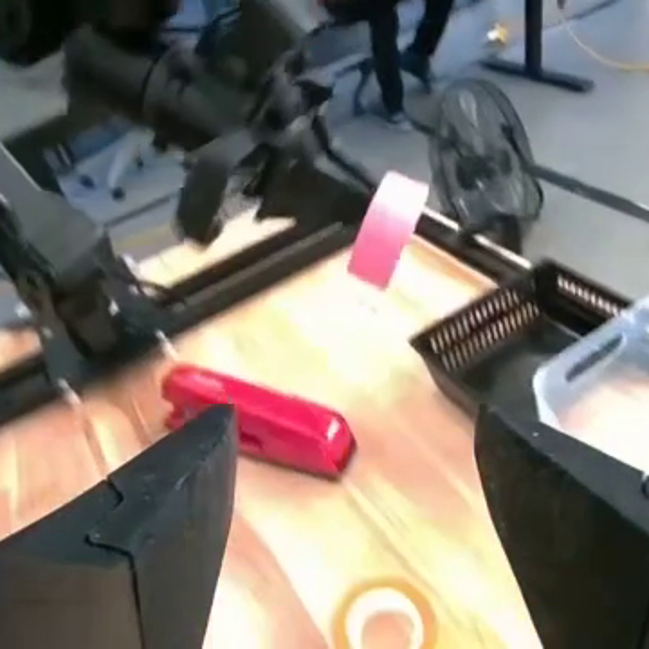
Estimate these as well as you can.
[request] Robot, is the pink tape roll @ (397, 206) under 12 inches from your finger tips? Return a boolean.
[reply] true
